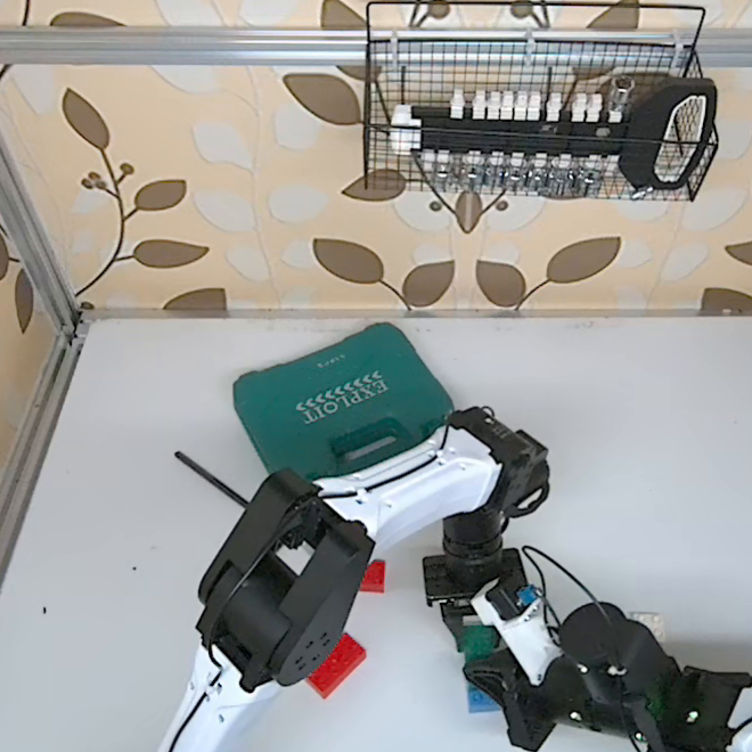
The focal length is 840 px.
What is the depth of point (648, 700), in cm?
64.4
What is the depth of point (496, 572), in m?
0.820
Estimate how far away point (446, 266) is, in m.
1.200
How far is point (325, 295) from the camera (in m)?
1.238
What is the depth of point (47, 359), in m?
1.245
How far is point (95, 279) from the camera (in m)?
1.234
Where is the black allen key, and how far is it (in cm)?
(237, 497), 103.5 cm
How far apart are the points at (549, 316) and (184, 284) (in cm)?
54.0
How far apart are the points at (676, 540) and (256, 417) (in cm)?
53.8
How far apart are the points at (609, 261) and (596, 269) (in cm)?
2.1
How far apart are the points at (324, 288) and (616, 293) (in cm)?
43.1
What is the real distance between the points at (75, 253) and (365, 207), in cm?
42.8
